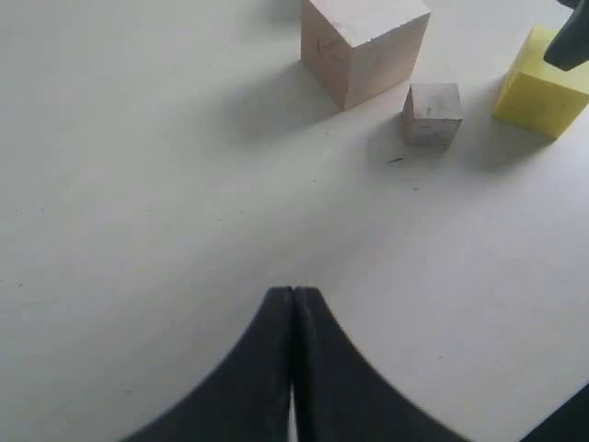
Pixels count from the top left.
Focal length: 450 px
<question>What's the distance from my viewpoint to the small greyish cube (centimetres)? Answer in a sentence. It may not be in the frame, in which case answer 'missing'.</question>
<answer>From the lens, the small greyish cube is about 38.2 centimetres away.</answer>
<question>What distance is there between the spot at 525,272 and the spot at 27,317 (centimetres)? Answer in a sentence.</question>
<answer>The spot at 525,272 and the spot at 27,317 are 38.5 centimetres apart.</answer>
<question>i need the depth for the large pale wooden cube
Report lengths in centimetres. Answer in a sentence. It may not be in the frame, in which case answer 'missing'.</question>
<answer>The depth of the large pale wooden cube is 36.8 centimetres.</answer>
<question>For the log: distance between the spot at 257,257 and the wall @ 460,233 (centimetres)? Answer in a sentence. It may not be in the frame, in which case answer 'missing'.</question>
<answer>missing</answer>
